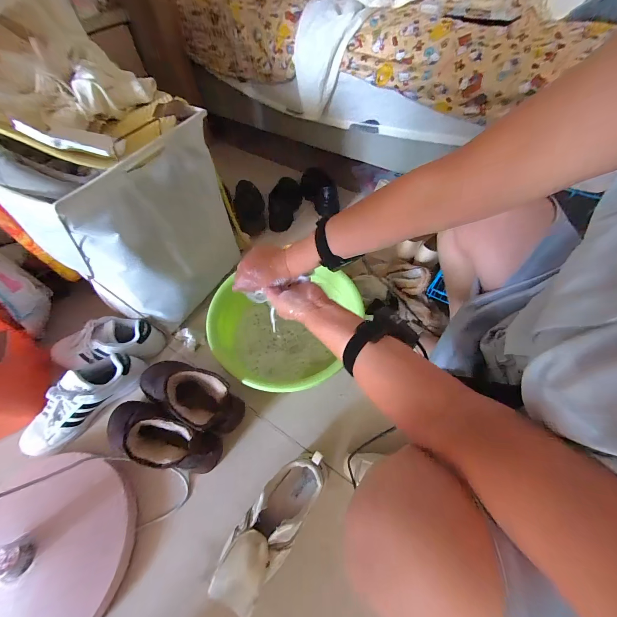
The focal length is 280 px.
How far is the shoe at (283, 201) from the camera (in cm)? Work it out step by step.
Edge pixels: (294, 179), (271, 230)
Actual size across the view ≈ 21.2 cm
Size in pixels = √((294 - 271)² + (230 - 179)²) = 56 px
Depth = focal length × actual size / size in pixels = 280 × 21.2 / 56 = 106.0 cm
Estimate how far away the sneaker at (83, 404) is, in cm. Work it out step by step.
Edge pixels: (21, 452), (135, 357)
Actual size across the view ≈ 34.3 cm
Size in pixels = √((135 - 21)² + (452 - 357)²) = 148 px
Depth = focal length × actual size / size in pixels = 280 × 34.3 / 148 = 64.9 cm
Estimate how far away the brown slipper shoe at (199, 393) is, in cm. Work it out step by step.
Edge pixels: (145, 369), (241, 421)
Actual size across the view ≈ 24.1 cm
Size in pixels = √((241 - 145)² + (421 - 369)²) = 109 px
Depth = focal length × actual size / size in pixels = 280 × 24.1 / 109 = 61.9 cm
